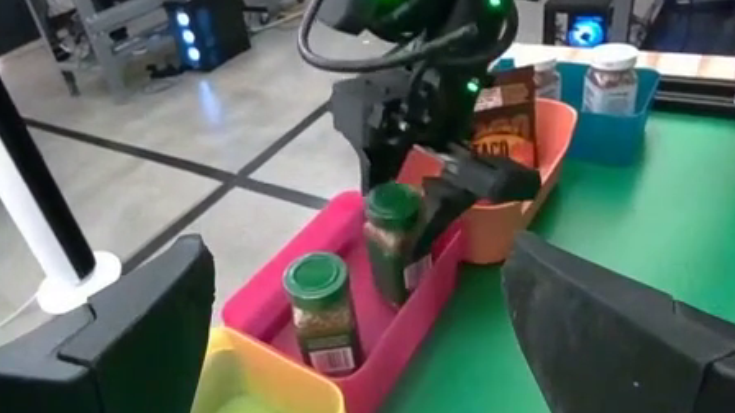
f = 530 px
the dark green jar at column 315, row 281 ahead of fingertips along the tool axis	21.6 centimeters
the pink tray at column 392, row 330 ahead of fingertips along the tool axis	21.3 centimeters
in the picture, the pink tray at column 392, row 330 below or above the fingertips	below
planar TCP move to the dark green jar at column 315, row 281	0.6 centimeters to the left, 13.9 centimeters down
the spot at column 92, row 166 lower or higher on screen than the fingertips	higher
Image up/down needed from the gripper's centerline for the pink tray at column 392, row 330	down
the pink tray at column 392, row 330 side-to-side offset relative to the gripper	4.8 centimeters to the right
